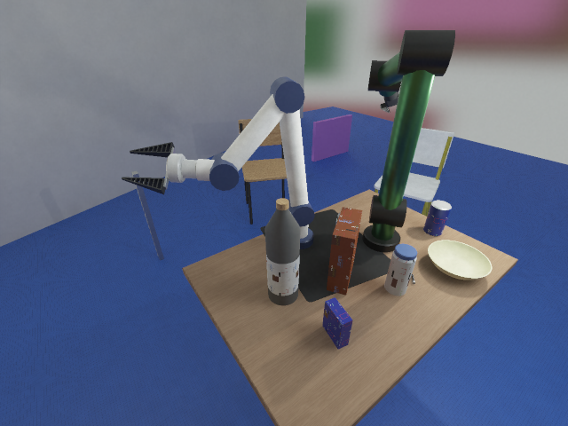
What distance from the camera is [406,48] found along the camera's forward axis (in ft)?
2.157

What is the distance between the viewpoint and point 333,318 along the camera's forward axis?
669mm

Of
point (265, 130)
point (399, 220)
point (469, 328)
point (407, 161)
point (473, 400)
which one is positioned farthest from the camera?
point (469, 328)

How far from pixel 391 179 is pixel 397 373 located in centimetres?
51.5

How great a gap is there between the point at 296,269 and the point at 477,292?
544 mm

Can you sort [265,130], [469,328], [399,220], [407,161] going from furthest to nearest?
[469,328] > [399,220] > [407,161] > [265,130]

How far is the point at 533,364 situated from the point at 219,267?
69.52 inches

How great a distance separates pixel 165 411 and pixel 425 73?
5.523 feet

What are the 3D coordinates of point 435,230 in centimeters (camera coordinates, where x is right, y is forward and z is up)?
(55.5, 104.4, -6.3)

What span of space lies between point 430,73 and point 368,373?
0.715m

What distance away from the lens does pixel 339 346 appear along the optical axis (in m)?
0.680

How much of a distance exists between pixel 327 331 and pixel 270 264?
22.2 centimetres

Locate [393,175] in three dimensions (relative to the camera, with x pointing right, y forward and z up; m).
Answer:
(0.327, 0.849, 0.112)

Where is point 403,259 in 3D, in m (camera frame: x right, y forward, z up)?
(0.314, 0.750, -0.123)

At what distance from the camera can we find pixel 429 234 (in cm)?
106.6

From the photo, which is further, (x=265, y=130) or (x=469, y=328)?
(x=469, y=328)

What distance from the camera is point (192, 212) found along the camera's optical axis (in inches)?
110.87

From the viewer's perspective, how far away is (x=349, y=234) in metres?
0.731

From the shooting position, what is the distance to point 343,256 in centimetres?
75.6

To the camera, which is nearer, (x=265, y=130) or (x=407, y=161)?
(x=265, y=130)

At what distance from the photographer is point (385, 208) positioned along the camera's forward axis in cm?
92.0

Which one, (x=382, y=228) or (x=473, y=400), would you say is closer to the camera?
(x=382, y=228)

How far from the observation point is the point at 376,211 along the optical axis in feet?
3.043
